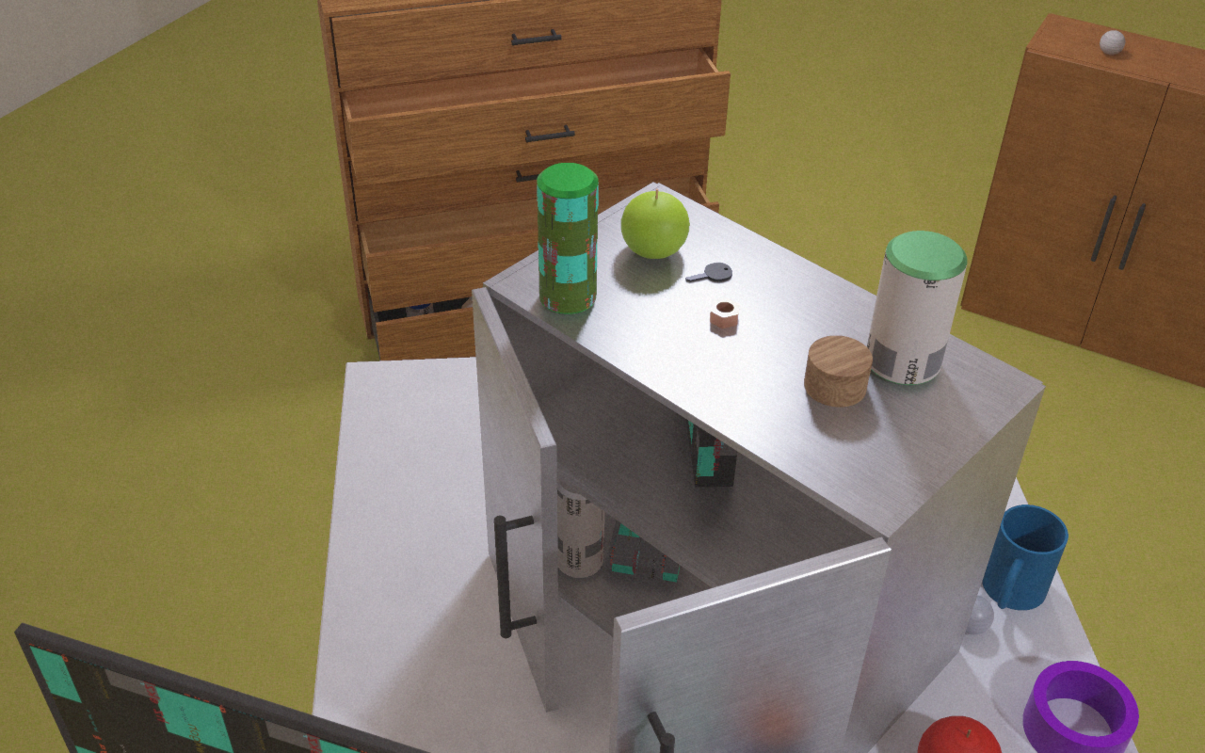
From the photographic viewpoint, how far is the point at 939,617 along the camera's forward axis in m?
1.239

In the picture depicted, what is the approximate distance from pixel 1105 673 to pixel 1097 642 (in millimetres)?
1178

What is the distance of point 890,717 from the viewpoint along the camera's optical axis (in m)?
1.285

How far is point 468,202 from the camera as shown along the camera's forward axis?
282.2cm

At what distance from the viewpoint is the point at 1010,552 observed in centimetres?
137.7

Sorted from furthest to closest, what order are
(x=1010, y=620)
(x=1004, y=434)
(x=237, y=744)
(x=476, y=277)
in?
1. (x=476, y=277)
2. (x=1010, y=620)
3. (x=1004, y=434)
4. (x=237, y=744)

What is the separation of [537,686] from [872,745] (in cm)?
34.0

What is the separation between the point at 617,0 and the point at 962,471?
1.776 meters

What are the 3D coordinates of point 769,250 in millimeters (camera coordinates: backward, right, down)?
(-1270, 163, -123)

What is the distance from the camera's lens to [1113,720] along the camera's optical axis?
51.32 inches

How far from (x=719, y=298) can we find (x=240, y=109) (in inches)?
113.74

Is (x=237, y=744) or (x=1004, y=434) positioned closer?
(x=237, y=744)

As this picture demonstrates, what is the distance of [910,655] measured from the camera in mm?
1227

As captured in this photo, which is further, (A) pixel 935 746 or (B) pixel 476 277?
(B) pixel 476 277

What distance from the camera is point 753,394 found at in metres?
1.113

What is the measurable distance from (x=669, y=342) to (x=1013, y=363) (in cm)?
201.6

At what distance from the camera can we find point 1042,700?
1.278 m

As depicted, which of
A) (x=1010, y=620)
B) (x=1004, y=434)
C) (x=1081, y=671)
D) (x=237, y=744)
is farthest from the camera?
(x=1010, y=620)

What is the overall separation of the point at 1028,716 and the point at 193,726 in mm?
838

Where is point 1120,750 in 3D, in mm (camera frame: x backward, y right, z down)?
(-1257, 501, 362)

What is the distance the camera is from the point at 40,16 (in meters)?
3.713

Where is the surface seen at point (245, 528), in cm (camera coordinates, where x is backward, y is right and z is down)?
(-256.6, -70.5, 30.0)
